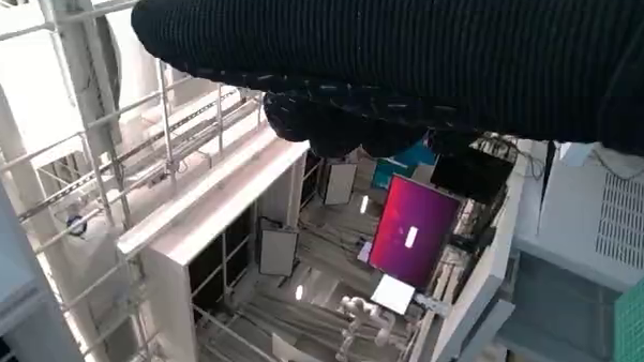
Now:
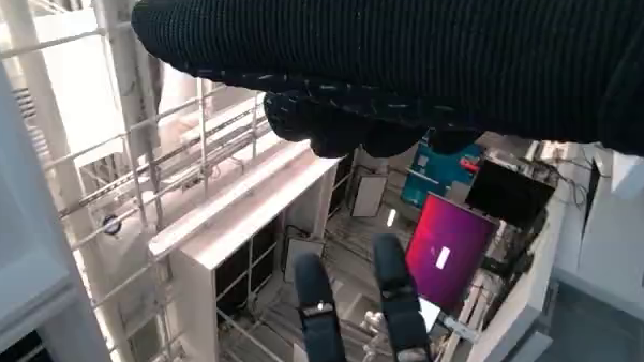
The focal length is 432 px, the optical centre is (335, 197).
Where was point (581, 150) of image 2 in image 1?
hidden
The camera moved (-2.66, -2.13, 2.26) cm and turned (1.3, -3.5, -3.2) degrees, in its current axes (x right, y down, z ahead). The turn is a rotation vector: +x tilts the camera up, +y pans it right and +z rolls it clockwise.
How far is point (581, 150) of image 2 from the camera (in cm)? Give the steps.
In image 1: hidden, so can't triangulate
Estimated depth: about 216.9 cm
